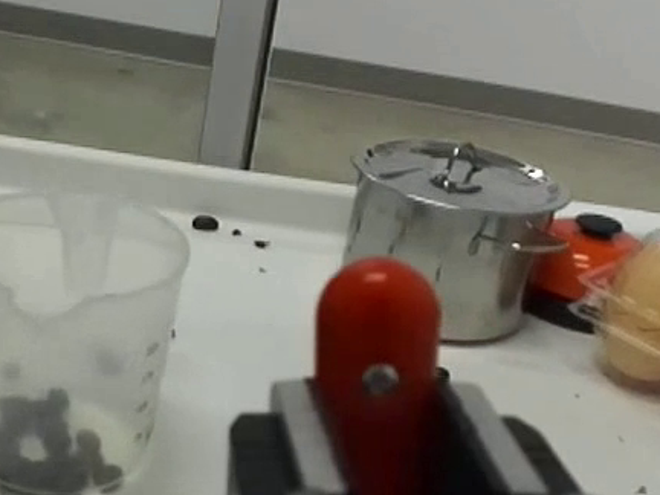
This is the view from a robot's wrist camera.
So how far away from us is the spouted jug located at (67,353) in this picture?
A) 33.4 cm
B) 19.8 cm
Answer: A
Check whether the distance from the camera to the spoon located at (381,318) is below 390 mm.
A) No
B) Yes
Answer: B
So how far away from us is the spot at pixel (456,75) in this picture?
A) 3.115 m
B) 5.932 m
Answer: A
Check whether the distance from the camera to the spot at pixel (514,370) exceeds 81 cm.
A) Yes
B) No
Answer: B
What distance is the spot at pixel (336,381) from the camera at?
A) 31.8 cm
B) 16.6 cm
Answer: B
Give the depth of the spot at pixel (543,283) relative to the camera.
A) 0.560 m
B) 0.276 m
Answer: A
